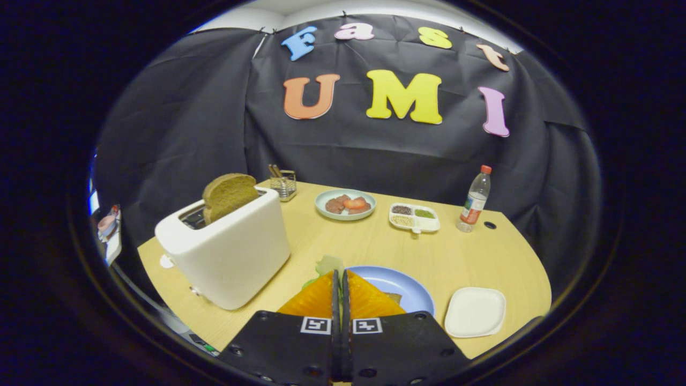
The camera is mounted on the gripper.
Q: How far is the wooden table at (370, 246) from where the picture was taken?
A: approx. 400 millimeters
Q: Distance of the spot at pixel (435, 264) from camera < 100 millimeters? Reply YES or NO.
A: NO
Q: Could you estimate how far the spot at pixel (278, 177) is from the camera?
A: approx. 588 millimeters
